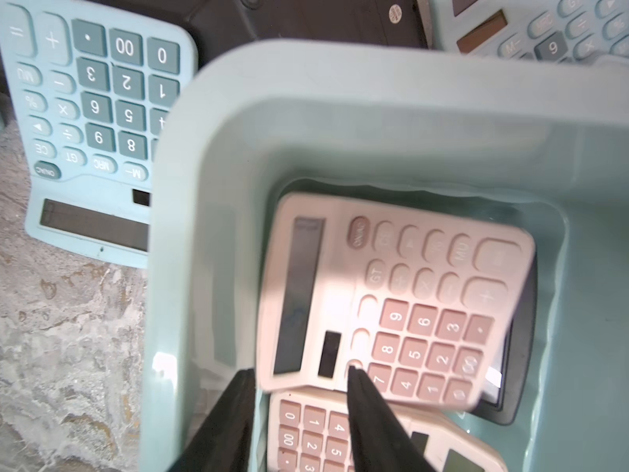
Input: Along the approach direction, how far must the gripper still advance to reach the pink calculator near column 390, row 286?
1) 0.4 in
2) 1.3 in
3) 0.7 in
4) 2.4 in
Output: 4
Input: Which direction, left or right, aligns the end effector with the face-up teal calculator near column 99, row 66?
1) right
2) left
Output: 2
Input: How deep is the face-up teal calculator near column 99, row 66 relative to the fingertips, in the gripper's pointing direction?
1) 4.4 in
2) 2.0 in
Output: 1
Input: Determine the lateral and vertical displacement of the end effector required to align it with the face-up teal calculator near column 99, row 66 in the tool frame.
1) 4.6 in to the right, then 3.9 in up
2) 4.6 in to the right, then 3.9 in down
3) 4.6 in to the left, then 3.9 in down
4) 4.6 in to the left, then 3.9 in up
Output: 4
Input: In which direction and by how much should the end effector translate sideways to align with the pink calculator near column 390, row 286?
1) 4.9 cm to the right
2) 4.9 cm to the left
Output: 1
